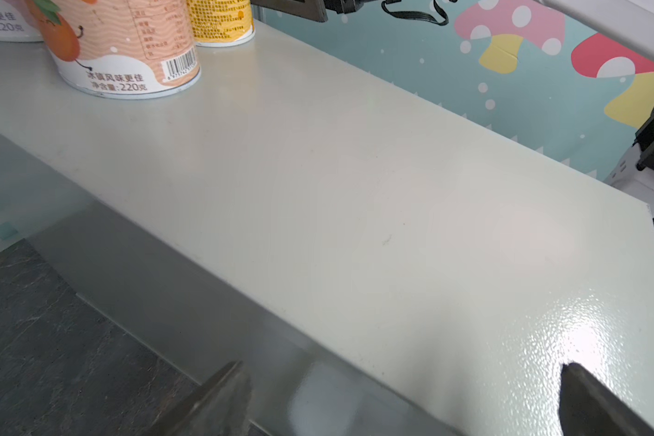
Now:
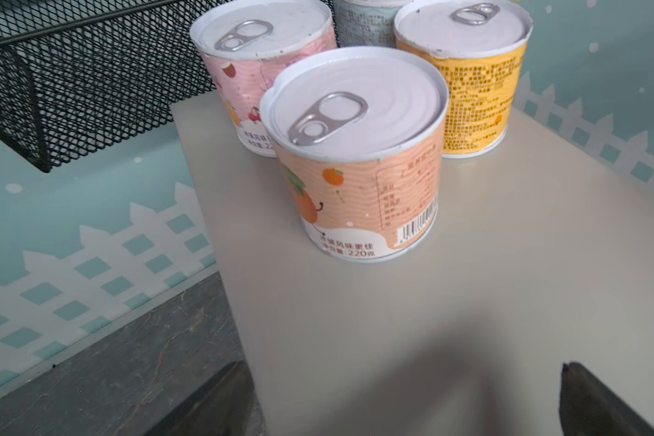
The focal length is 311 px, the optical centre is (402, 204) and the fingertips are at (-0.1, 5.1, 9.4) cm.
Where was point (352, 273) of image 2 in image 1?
[130, 107]
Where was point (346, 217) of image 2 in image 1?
[109, 41]
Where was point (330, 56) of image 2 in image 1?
out of view
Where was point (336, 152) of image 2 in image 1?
out of view
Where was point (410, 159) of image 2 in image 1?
out of view
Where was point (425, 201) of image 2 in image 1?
[181, 44]
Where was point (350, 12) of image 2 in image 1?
out of view
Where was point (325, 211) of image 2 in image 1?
[86, 37]
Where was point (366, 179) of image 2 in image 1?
[118, 0]
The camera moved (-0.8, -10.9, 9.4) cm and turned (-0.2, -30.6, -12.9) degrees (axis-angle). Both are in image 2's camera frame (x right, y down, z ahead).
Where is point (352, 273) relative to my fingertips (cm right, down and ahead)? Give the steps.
Same point in image 1: (130, 107)
Lens distortion: small
With the camera's turn undone = (130, 107) rotated by (0.2, 30.6, 12.9) degrees = (363, 98)
Shift in y = 98 - 273 = -175 px
Pixels from centre = 98 - 204 = -106 px
Depth = (focal length × move down - pixels from centre × move ahead) / shift = (311 × (-10.9) - (-106) × 9.4) / (-175) = (-3389.9 - (-996.4)) / (-175) = -2393.5 / (-175) = 13.7 cm
Right of the camera = (x - centre x) × depth / focal length = (352 - 402) × 13.7 / 311 = -2.2 cm
Down from the camera = (y - centre y) × depth / focal length = (273 - 204) × 13.7 / 311 = 3.0 cm
From the fingertips = (right, down, depth) - fingertips = (-2.2, 3.0, 13.7) - (-0.1, 5.1, 9.4) = (-2.1, -2.1, 4.3) cm
Would closing now pinch that exact spot? no
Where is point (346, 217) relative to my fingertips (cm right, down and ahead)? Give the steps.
Same point in image 1: (109, 41)
Lens distortion: small, but non-square pixels can throw off triangulation
Depth ≈ 12.5 cm
Right of the camera = (x - centre x) × depth / focal length = (346 - 402) × 12.5 / 311 = -2.3 cm
Down from the camera = (y - centre y) × depth / focal length = (217 - 204) × 12.5 / 311 = 0.5 cm
From the fingertips = (right, down, depth) - fingertips = (-2.3, 0.5, 12.5) - (-0.1, 5.1, 9.4) = (-2.2, -4.6, 3.1) cm
Would closing now pinch that exact spot? no
